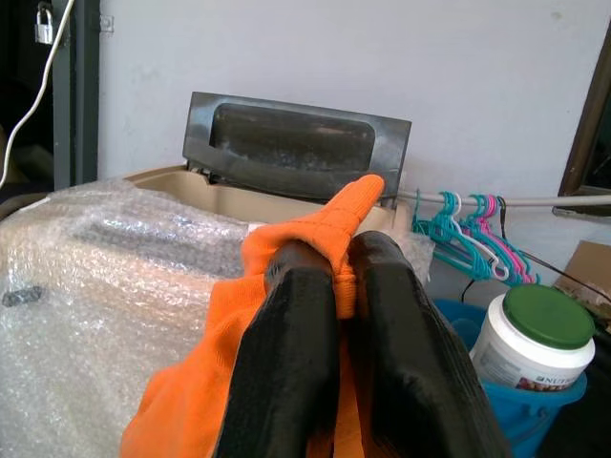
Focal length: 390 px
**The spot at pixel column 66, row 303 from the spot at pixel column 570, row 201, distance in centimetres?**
80.6 centimeters

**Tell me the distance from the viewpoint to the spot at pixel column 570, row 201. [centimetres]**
70.0 centimeters

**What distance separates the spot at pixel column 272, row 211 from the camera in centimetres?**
73.5 centimeters

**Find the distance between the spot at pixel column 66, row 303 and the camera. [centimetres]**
40.7 centimeters

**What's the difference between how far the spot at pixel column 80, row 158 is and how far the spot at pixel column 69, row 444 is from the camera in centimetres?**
57.2 centimeters

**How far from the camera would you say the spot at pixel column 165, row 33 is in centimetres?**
89.5 centimeters

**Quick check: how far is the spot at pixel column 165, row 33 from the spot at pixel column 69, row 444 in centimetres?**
84.2 centimeters

